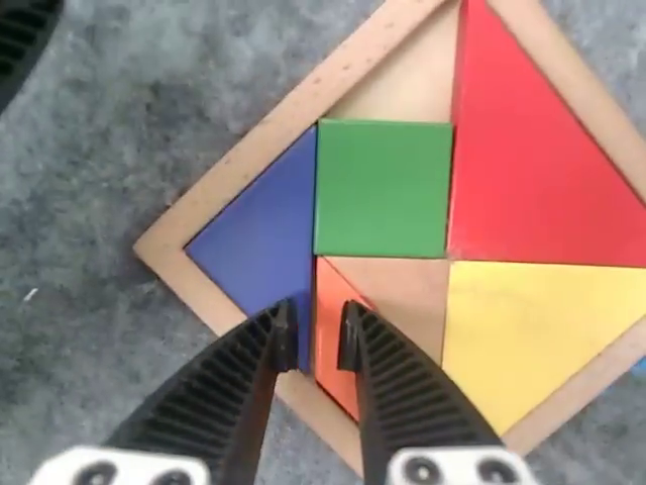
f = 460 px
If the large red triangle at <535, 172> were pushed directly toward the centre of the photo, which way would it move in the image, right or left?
Left.
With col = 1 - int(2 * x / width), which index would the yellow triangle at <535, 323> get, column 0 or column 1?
Column 0.
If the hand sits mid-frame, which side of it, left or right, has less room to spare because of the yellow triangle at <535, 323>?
Right.
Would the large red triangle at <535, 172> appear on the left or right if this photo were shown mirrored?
Left.
